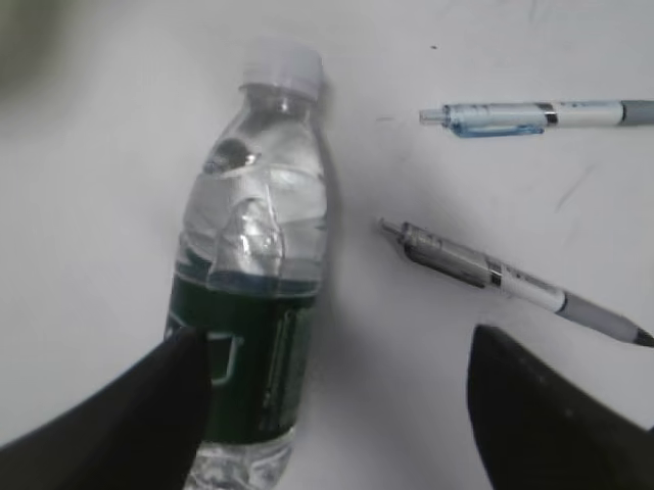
### If the wrist camera rolled 180 degrees about its lens axis, on which side of the silver pen at (x=468, y=119) would the bottle at (x=248, y=264) appear, left or right?
Right.

### Setting something down next to the bottle at (x=248, y=264) but not between the silver pen at (x=468, y=119) and the bottle at (x=248, y=264), which side of the bottle at (x=248, y=264) should it go, right or left?
Left.

